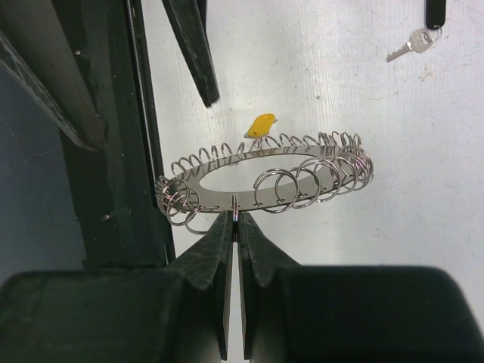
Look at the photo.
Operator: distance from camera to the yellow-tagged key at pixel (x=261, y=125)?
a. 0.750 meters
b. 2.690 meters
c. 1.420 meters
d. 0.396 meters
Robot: d.
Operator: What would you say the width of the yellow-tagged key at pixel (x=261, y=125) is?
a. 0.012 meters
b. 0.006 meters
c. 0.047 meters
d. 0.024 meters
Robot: d.
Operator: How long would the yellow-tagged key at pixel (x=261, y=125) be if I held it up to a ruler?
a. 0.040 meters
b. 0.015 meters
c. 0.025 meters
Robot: a.
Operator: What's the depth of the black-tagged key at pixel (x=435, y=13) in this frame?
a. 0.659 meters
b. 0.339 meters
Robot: b.
